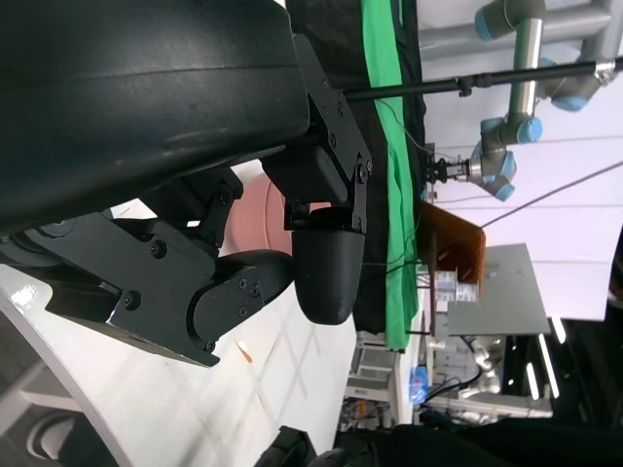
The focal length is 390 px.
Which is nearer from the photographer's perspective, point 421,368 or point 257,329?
point 257,329

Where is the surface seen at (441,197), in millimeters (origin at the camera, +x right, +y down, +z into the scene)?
(670, -197, 2072)

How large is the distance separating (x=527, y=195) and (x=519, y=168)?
0.563ft

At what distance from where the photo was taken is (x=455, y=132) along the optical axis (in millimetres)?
2011

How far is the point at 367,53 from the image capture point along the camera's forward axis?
2.643 ft

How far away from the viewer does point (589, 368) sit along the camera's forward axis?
185.05 inches

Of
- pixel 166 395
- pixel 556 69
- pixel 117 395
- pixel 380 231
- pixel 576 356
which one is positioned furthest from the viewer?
pixel 576 356

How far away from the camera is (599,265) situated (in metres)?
2.297

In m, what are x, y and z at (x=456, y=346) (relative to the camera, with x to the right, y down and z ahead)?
(1.319, 1.073, 3.638)

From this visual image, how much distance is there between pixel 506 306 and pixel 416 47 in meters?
1.057

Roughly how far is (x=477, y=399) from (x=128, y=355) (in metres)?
3.133

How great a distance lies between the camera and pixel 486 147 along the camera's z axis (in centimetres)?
131.0

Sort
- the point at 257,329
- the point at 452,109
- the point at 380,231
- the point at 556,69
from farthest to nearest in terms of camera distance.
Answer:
1. the point at 452,109
2. the point at 380,231
3. the point at 556,69
4. the point at 257,329

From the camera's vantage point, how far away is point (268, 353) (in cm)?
49.2

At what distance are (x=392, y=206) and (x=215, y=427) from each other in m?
0.720

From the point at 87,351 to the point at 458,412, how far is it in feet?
10.380

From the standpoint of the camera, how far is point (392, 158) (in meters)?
0.938

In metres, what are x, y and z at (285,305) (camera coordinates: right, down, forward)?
(-0.044, 0.101, 0.549)

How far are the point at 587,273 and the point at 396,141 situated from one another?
2.083 metres

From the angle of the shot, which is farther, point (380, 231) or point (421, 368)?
point (421, 368)

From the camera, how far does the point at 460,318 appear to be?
158.8 cm

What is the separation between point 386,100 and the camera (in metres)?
0.900
